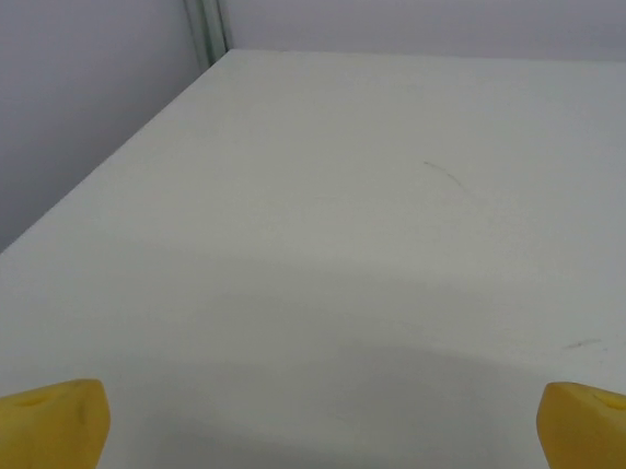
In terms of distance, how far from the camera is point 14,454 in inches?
2.68

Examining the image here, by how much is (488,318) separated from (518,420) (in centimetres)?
4.6

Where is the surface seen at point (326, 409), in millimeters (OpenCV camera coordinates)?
(5, 66, 160)

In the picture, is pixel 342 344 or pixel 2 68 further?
pixel 2 68

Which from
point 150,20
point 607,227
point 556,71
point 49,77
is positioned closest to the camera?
point 607,227

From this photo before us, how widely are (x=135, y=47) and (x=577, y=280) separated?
41.2cm

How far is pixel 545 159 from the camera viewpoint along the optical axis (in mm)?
276

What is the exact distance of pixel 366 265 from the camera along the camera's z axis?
215mm

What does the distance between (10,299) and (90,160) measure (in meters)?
0.191

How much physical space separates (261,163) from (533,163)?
0.178 metres

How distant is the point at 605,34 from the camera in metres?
0.403

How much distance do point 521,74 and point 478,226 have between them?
0.220 metres

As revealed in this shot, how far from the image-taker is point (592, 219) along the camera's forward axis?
0.229 m

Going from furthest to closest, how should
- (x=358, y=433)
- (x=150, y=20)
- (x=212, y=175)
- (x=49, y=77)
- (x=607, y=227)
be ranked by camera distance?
1. (x=150, y=20)
2. (x=49, y=77)
3. (x=212, y=175)
4. (x=607, y=227)
5. (x=358, y=433)

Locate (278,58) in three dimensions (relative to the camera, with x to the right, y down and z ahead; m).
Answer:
(-0.036, -0.184, 0.450)

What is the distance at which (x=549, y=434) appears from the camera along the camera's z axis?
0.088 metres

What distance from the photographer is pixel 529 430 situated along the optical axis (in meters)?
0.148

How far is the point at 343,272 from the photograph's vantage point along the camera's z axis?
21.2 centimetres

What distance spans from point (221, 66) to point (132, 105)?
0.100m

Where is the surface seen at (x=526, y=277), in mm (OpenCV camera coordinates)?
(101, 20, 201)

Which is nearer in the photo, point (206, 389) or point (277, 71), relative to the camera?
point (206, 389)

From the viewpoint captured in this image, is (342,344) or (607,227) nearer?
(342,344)

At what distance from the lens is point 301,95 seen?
1.232 ft
